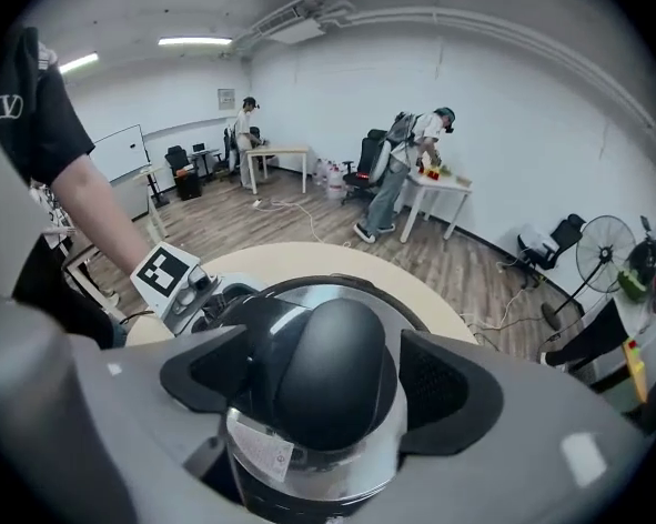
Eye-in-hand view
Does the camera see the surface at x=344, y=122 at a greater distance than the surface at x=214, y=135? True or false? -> false
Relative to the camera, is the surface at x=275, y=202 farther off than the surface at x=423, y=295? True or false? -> true
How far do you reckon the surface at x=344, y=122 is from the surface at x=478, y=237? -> around 2.99 metres
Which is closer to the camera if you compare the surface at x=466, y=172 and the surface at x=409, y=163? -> the surface at x=409, y=163
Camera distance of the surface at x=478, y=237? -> around 2.12 metres
